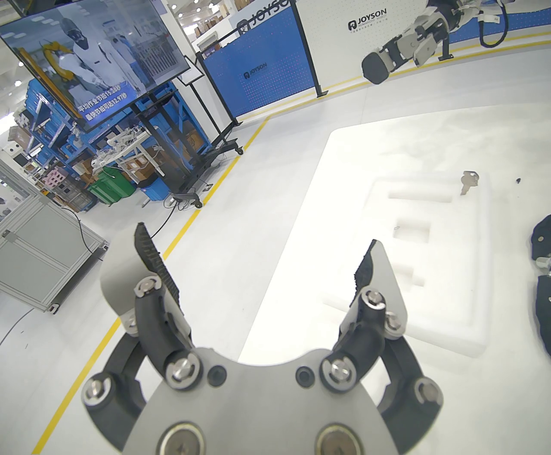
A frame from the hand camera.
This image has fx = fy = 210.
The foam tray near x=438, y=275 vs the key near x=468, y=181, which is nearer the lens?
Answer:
the foam tray
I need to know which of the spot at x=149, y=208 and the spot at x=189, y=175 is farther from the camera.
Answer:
the spot at x=149, y=208
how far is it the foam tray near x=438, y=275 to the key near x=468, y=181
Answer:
0.6 feet
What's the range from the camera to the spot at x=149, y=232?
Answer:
7.5 feet
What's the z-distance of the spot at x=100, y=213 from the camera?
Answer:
12.7 feet
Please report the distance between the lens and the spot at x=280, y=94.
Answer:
10.0 feet
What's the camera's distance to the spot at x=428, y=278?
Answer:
0.9 feet
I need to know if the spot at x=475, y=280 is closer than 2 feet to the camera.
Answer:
yes
